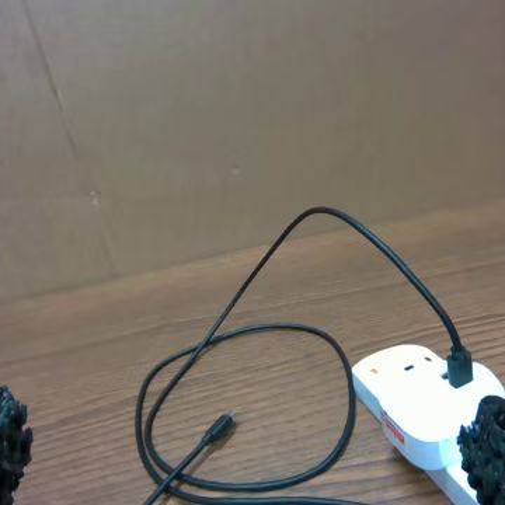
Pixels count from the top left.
Would the gripper still be short of the black plug near (x=459, y=359) after advancing 30 cm in the direction it points?
no
My fingers vs the black plug near (x=459, y=359): how far apart, left to right? Use centimetres.
right: 11.4 cm
